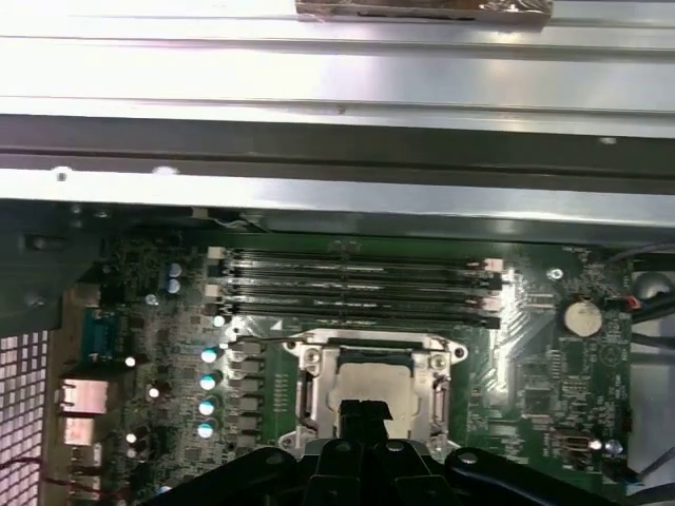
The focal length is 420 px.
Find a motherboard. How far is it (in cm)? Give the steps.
Position in the image: (230, 339)
Edge pixels: (79, 367), (627, 360)
Apparent size = √((627 − 79)² + (367 − 360)²) = 548 px
Real size ≈ 30.7 cm
Depth = focal length × real size / apparent size = 420 × 30.7 / 548 = 23.5 cm
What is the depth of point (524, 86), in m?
0.265
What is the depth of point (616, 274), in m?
0.236
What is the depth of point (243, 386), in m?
0.234
